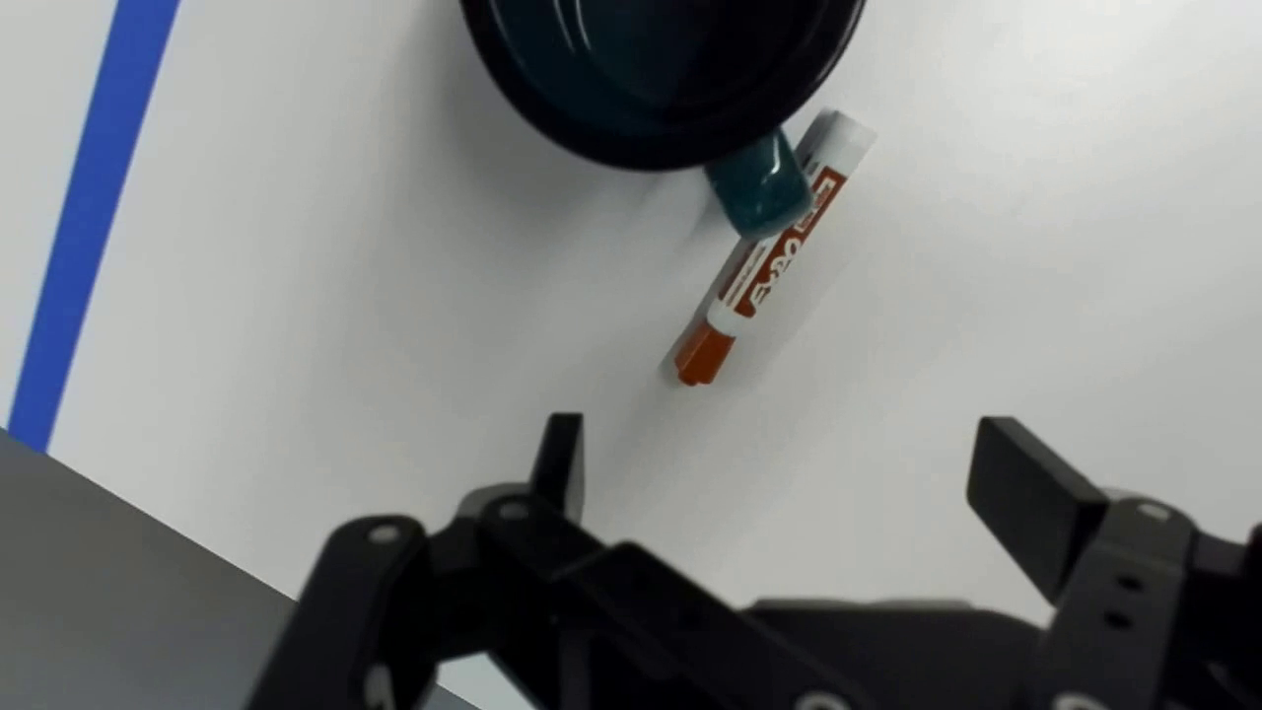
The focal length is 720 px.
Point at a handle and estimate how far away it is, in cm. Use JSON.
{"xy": [760, 193], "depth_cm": 20.2}
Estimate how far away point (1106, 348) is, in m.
0.279
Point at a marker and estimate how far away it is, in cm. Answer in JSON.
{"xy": [768, 281], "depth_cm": 27.7}
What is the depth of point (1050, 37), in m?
0.246
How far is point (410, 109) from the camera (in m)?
0.287
